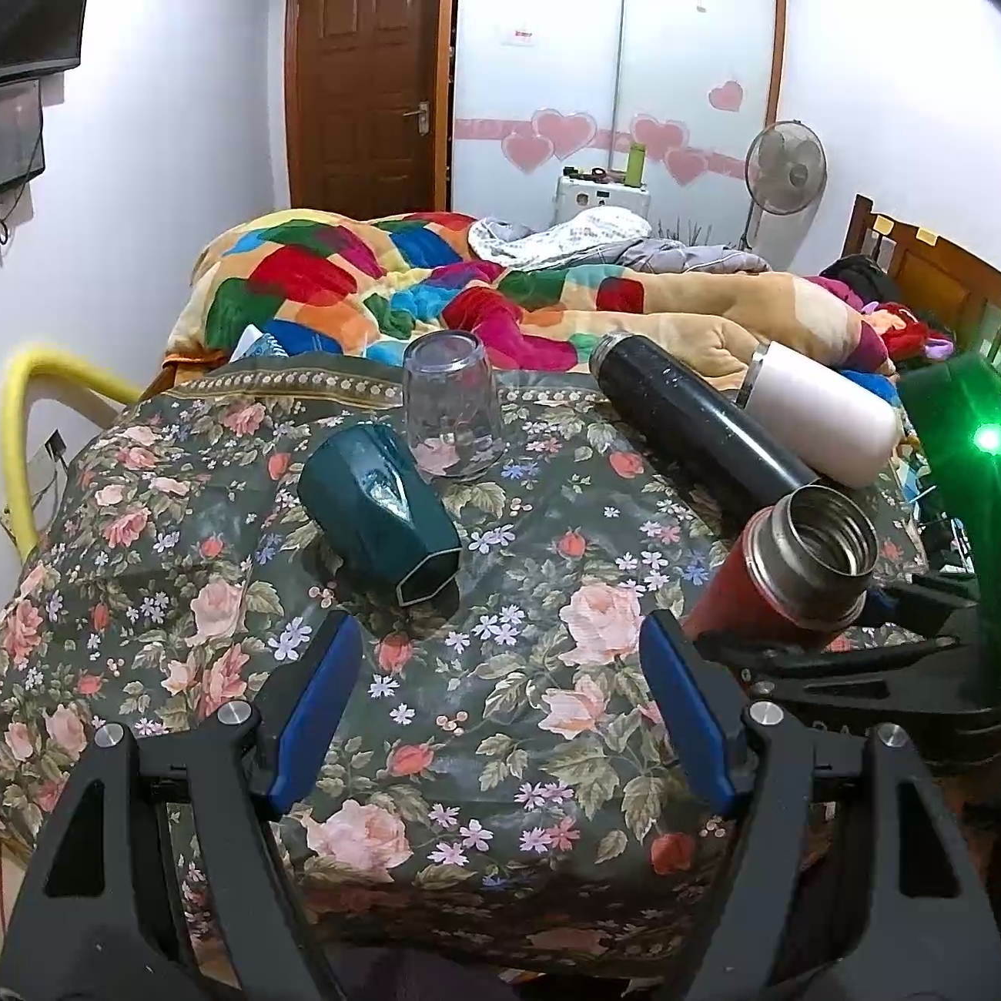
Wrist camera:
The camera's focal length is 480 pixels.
Q1. A person faces the camera. To push the teal faceted cup seen at (x=376, y=517) toward the white flask seen at (x=815, y=413), which way should they slide it, their right or left?
A1. Left

Q2. Plotting raw top-origin pixel (x, y) centers on a standard y-up chart, which point sits nearer the chart's top, the fan seen at (x=784, y=168) or the teal faceted cup seen at (x=376, y=517)?
A2. The teal faceted cup

Q3. A tight bounding box around the teal faceted cup seen at (x=376, y=517) must grow to also include the fan seen at (x=784, y=168). Which side edge has to be pushed outward, the right or left one?
A3. Right

Q4. If the white flask seen at (x=815, y=413) were nudged away from the picture's centre line, which way would it travel, right or left?
A4. Right

Q5. To keep a napkin apart from the fan seen at (x=784, y=168), which side of the photo, left or right, should it be placed on?
A5. Left

